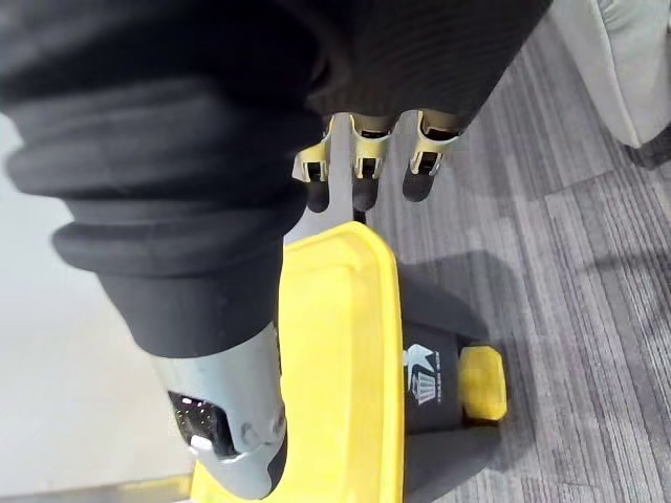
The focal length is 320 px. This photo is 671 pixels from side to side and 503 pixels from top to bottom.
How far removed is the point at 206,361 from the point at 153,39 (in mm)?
50

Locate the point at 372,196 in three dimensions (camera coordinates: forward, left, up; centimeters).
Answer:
(17.7, -2.5, 3.7)

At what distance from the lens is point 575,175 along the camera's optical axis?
58.5 centimetres

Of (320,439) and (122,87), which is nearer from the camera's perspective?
(122,87)

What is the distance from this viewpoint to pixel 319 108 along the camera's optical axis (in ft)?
0.225

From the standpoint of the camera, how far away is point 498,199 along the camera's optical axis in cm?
67.9

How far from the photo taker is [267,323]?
0.065 metres

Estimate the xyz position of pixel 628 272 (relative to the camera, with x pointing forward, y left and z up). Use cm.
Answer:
(49.1, -47.1, -1.6)

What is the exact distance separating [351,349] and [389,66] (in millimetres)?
262

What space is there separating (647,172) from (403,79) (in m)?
0.680

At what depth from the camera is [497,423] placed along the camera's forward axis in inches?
21.59

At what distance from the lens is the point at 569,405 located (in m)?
0.493

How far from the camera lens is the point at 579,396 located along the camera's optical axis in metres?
0.488

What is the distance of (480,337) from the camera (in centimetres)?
60.8

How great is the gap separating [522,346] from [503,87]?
1.953ft

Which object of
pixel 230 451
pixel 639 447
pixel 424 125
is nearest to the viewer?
pixel 230 451

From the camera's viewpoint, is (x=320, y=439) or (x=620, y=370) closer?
(x=320, y=439)

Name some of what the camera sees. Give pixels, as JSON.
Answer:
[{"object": "closed trash can", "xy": [441, 419]}]
